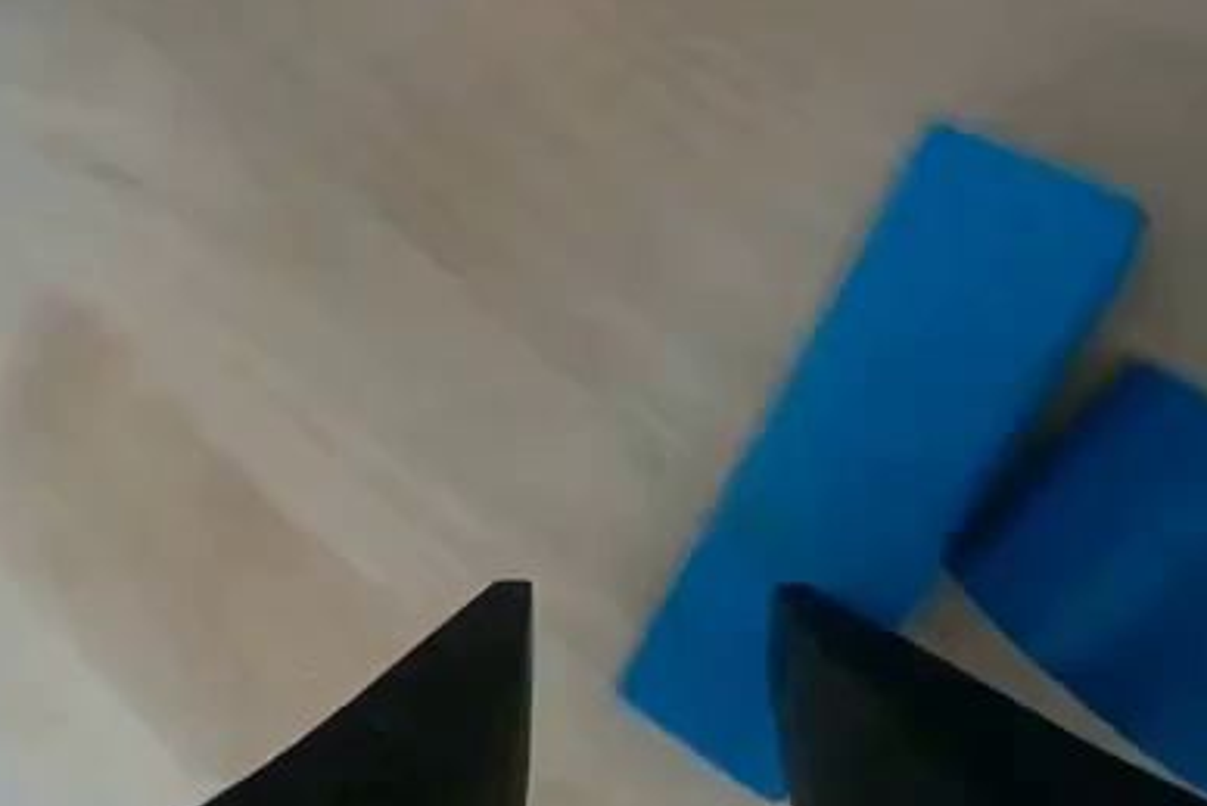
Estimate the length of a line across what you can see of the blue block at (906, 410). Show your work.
Actual size ≈ 7.1 cm
Endpoints: (708, 756), (1047, 165)
Size in pixels = √((1047 - 708)² + (756 - 165)²) = 681 px
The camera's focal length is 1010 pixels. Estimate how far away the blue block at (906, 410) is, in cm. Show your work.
Depth = focal length · actual size / size in pixels = 1010 · 7.1 / 681 = 10.5 cm
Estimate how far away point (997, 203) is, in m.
0.099
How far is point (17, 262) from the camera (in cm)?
17.8
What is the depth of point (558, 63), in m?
0.134
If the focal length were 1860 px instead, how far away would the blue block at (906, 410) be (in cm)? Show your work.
Depth = focal length · actual size / size in pixels = 1860 · 7.1 / 681 = 19.4 cm
